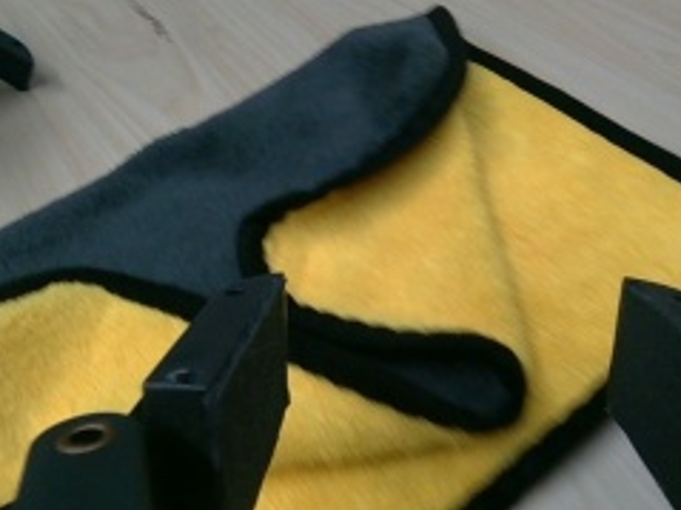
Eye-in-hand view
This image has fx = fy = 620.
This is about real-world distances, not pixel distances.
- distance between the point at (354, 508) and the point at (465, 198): 11.5 cm
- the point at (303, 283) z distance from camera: 20.8 cm
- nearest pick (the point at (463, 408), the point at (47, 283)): The point at (463, 408)
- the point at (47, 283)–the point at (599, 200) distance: 19.3 cm
